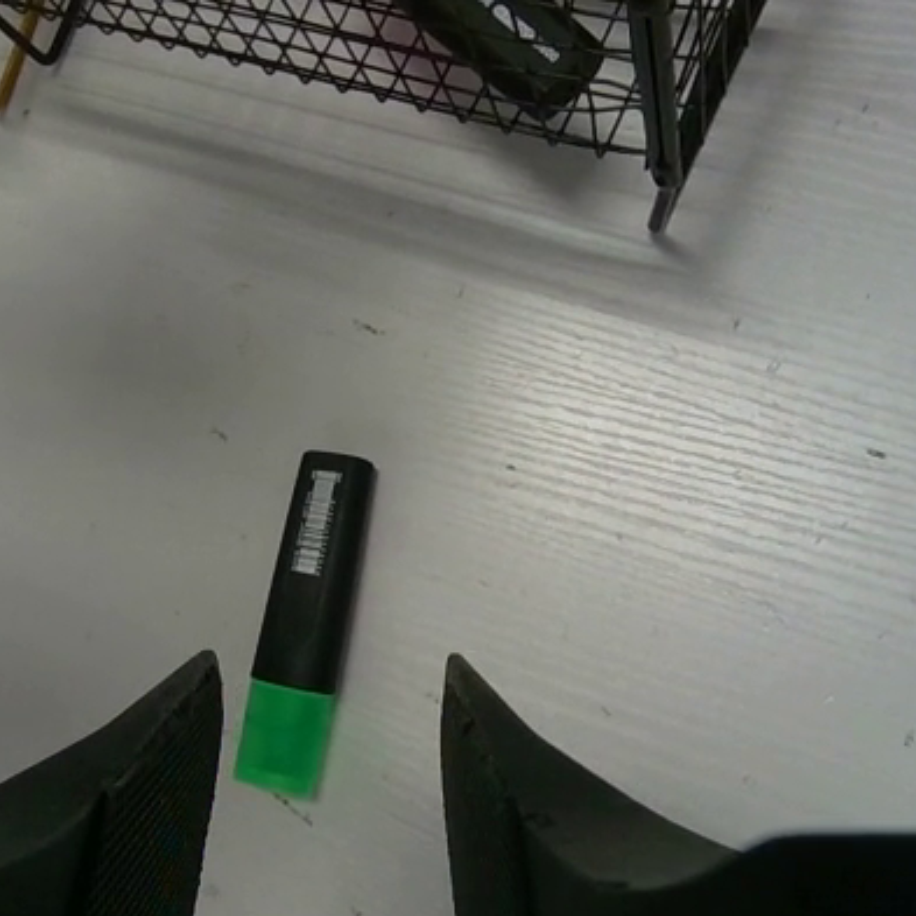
Q: Whats the length of the green highlighter
A: Estimated 10.3 centimetres.
Q: Width across the green highlighter, please.
A: I'd put it at 2.6 centimetres.
Q: Which has the lower depth value, the green highlighter or the black rack at column 656, row 59?
A: The black rack is nearer.
